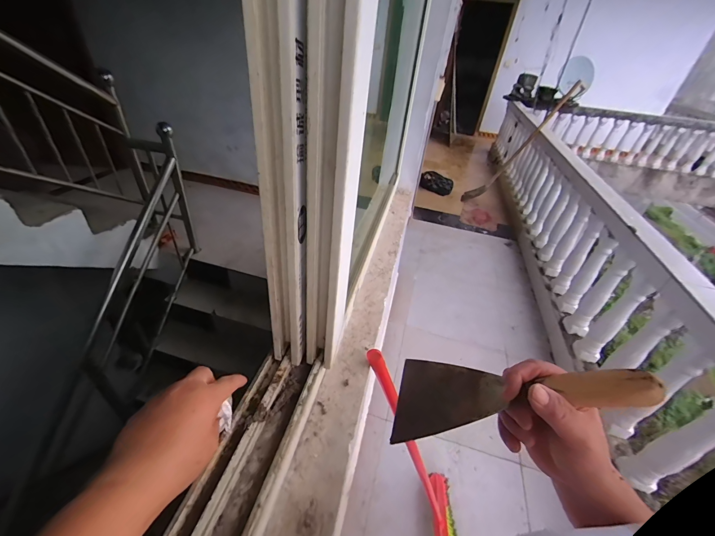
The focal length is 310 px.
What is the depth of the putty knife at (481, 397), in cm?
27.6
